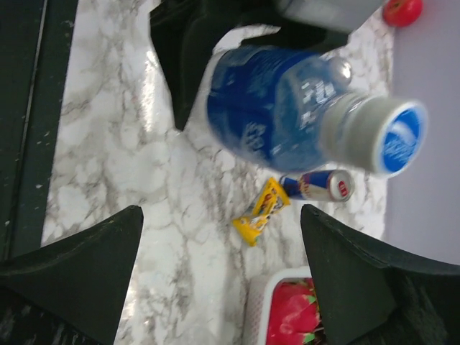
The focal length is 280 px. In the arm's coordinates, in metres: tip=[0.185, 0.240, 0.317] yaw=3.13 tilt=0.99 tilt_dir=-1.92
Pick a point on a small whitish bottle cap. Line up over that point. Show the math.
Small whitish bottle cap: pixel (374, 134)
Spot straight below the gripper: (136, 194)
Gap right in the image ≈ 0.028 m
Gap up in the image ≈ 0.030 m
Image right, in the arm's axes = (cos(yaw), sin(yaw)) = (cos(3.13), sin(3.13)) = (-1.000, 0.012)
Image up, in the arm's axes = (-sin(yaw), cos(yaw)) = (-0.012, -1.000)
Move = gap right · image right + gap up · image up = 0.028 · (-1.000, 0.012) + 0.030 · (-0.012, -1.000) = (-0.028, -0.030) m
Target = tip + move = (0.185, 0.240) + (-0.028, -0.030) = (0.157, 0.210) m
Distance to move = √((-0.028)² + (-0.030)²) = 0.041 m
Lined up before moving (within 0.02 m)? 0.041 ≥ 0.02, so no
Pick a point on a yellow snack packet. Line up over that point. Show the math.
Yellow snack packet: pixel (272, 199)
Spot straight below the gripper: (136, 194)
Gap right in the image ≈ 0.227 m
Gap up in the image ≈ -0.013 m
Image right, in the arm's axes = (cos(yaw), sin(yaw)) = (cos(3.13), sin(3.13)) = (-1.000, 0.012)
Image up, in the arm's axes = (-sin(yaw), cos(yaw)) = (-0.012, -1.000)
Move = gap right · image right + gap up · image up = 0.227 · (-1.000, 0.012) + (-0.013) · (-0.012, -1.000) = (-0.227, 0.016) m
Target = tip + move = (0.185, 0.240) + (-0.227, 0.016) = (-0.042, 0.256) m
Distance to move = √((-0.227)² + 0.016²) = 0.228 m
Lined up before moving (within 0.02 m)? 0.228 ≥ 0.02, so no
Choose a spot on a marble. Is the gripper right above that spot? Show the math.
Marble: pixel (122, 156)
Spot straight below the gripper: (136, 194)
Gap right in the image ≈ -0.020 m
Gap up in the image ≈ 0.057 m
Image right, in the arm's axes = (cos(yaw), sin(yaw)) = (cos(3.13), sin(3.13)) = (-1.000, 0.012)
Image up, in the arm's axes = (-sin(yaw), cos(yaw)) = (-0.012, -1.000)
Move = gap right · image right + gap up · image up = -0.020 · (-1.000, 0.012) + 0.057 · (-0.012, -1.000) = (0.019, -0.057) m
Target = tip + move = (0.185, 0.240) + (0.019, -0.057) = (0.204, 0.183) m
Distance to move = √(0.019² + (-0.057)²) = 0.060 m
Lined up (within 0.02 m)? 0.060 ≥ 0.02, so no
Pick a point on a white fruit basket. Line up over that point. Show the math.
White fruit basket: pixel (264, 289)
Spot straight below the gripper: (136, 194)
Gap right in the image ≈ 0.169 m
Gap up in the image ≈ -0.142 m
Image right, in the arm's axes = (cos(yaw), sin(yaw)) = (cos(3.13), sin(3.13)) = (-1.000, 0.012)
Image up, in the arm's axes = (-sin(yaw), cos(yaw)) = (-0.012, -1.000)
Move = gap right · image right + gap up · image up = 0.169 · (-1.000, 0.012) + (-0.142) · (-0.012, -1.000) = (-0.167, 0.144) m
Target = tip + move = (0.185, 0.240) + (-0.167, 0.144) = (0.018, 0.384) m
Distance to move = √((-0.167)² + 0.144²) = 0.221 m
Lined up before moving (within 0.02 m)? 0.221 ≥ 0.02, so no
